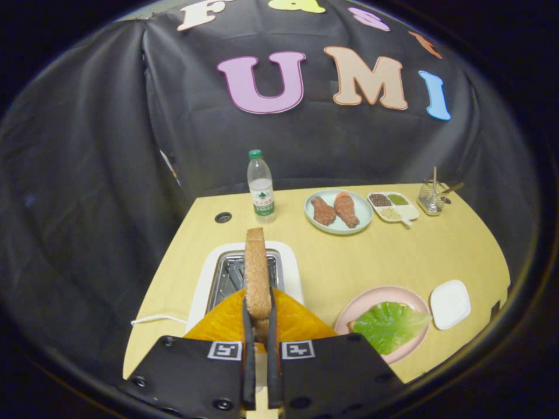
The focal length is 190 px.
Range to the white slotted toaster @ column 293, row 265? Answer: 20.3 cm
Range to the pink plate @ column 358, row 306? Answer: 28.6 cm
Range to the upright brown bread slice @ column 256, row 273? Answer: 11.8 cm
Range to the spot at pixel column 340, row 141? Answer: 72.1 cm
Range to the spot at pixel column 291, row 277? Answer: 18.9 cm
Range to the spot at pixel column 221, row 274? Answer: 20.3 cm
